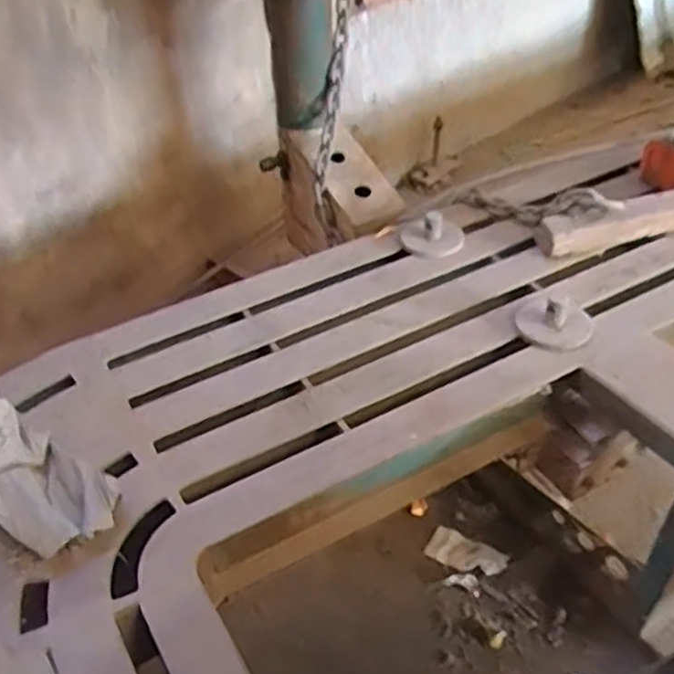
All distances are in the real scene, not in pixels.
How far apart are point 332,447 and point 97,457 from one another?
0.366m

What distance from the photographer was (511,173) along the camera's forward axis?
1.716 metres

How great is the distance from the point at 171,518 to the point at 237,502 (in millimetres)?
97

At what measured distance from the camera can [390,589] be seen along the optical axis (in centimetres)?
154.1

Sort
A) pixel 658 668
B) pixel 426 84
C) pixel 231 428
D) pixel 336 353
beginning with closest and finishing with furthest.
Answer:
pixel 658 668 → pixel 231 428 → pixel 336 353 → pixel 426 84

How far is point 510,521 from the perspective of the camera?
1656 mm

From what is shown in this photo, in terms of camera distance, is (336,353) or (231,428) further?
(336,353)

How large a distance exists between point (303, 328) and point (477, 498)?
2.150 ft

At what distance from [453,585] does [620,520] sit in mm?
467

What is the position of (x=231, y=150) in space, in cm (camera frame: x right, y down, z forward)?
(-34.6, -60.7, 242.7)

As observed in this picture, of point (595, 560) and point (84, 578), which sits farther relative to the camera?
point (595, 560)

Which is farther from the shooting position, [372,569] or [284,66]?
[284,66]

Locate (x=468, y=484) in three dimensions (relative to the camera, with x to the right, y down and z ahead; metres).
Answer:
(0.317, 0.355, 1.747)

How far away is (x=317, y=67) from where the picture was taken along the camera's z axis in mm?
1876

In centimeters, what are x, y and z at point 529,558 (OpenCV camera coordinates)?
(41.9, 48.3, 157.7)

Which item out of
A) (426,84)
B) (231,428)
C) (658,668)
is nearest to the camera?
(658,668)

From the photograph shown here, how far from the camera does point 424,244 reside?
1.584 metres

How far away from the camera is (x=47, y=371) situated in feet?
4.371

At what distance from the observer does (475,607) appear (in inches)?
59.25

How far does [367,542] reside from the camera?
161.2 cm

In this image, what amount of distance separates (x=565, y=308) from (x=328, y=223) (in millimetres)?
719

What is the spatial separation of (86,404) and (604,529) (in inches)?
48.28

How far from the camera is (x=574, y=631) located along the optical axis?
1.445 metres
